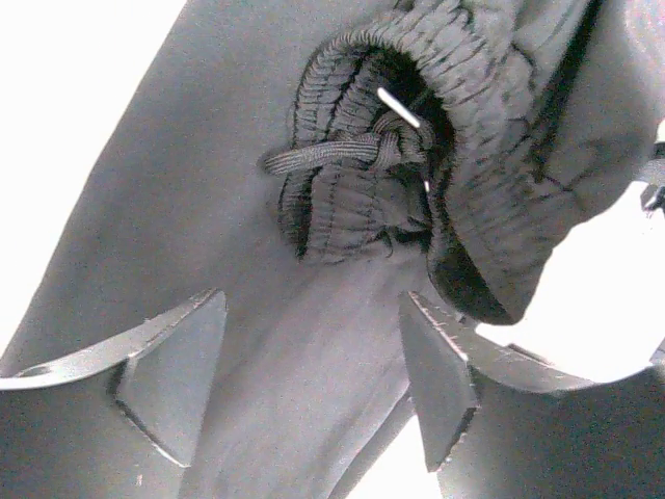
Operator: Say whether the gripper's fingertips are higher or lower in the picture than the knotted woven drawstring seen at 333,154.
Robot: lower
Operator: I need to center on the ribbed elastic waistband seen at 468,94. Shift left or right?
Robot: right
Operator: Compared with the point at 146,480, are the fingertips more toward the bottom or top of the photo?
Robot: top
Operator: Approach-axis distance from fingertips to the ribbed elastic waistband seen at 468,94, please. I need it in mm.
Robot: 43 millimetres
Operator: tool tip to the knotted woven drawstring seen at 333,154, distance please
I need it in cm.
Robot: 5.7 centimetres
